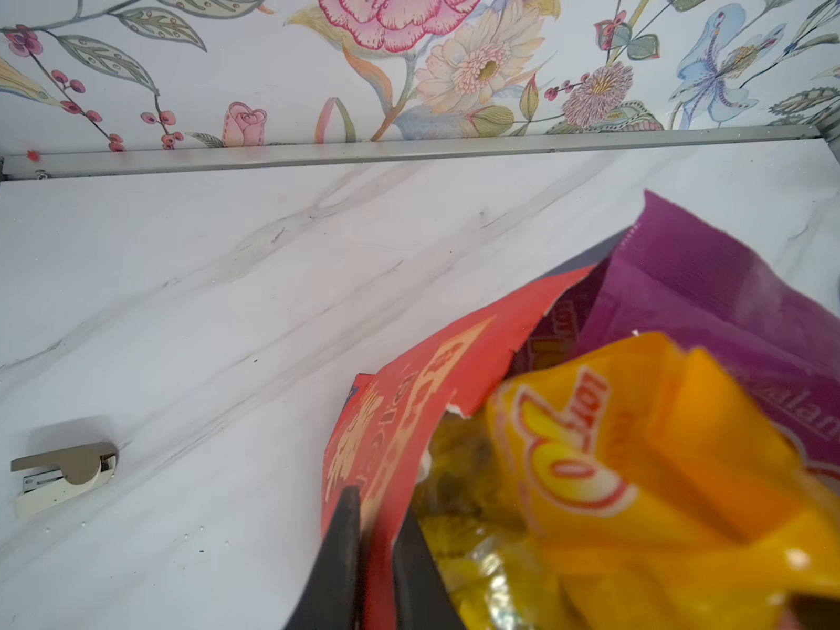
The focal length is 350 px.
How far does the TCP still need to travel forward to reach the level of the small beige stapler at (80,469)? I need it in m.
0.125 m from the fingertips.

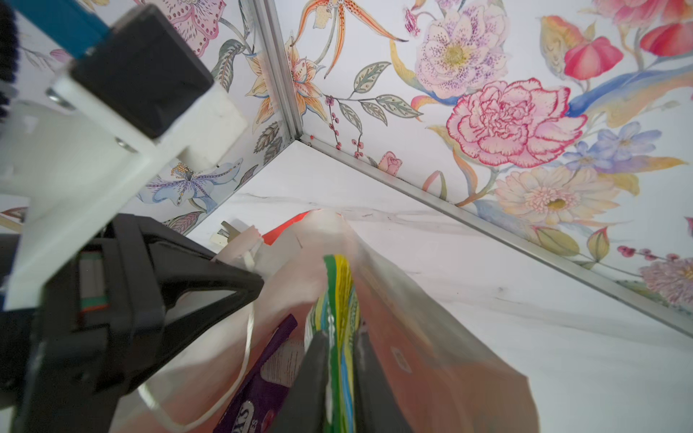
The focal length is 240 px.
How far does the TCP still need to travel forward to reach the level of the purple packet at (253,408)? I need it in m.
0.056 m from the fingertips.

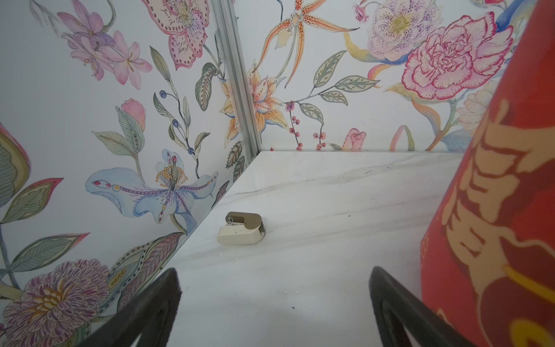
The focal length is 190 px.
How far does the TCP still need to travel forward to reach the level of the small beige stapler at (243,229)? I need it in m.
0.145 m from the fingertips.

